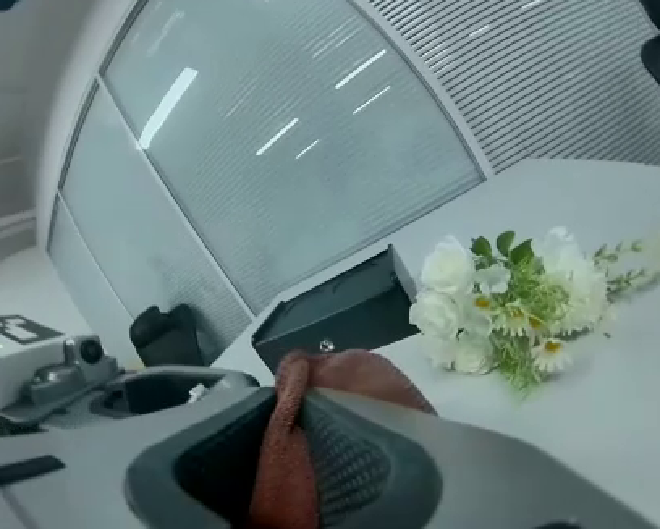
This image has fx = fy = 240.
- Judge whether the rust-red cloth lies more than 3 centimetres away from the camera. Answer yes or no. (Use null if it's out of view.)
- Yes
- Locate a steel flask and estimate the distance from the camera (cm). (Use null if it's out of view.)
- null
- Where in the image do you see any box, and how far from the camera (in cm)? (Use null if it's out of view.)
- 335,306, 33.3 centimetres
